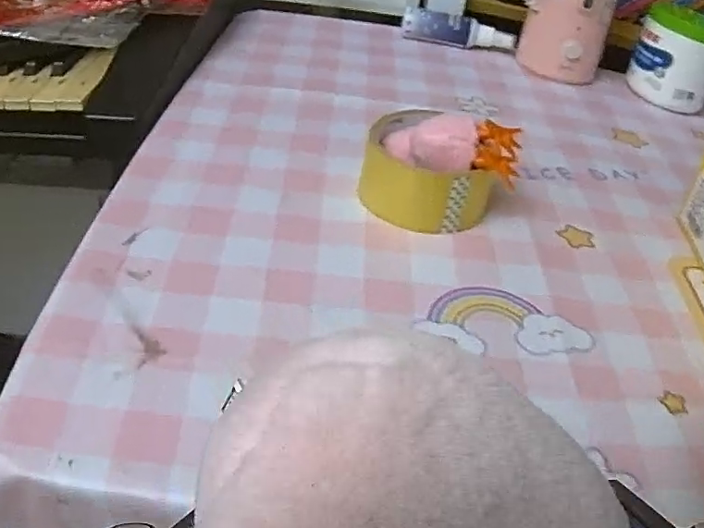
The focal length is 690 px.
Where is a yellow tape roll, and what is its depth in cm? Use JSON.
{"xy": [421, 200], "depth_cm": 40.9}
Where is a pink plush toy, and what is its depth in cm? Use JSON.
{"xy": [395, 521], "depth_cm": 9.5}
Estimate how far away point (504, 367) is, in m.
0.351
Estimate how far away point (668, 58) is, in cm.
65.4
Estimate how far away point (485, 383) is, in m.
0.114
